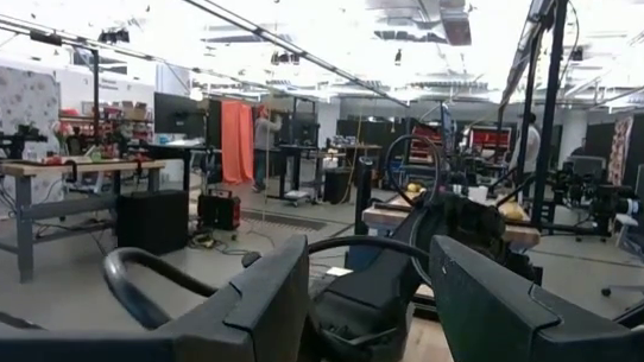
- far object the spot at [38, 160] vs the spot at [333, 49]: spot at [333, 49]
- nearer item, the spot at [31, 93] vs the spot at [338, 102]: spot at [31, 93]
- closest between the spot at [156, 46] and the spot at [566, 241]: spot at [566, 241]
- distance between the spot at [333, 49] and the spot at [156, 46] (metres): 2.5
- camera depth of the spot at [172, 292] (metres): 2.9
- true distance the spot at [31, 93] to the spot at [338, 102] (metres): 3.7
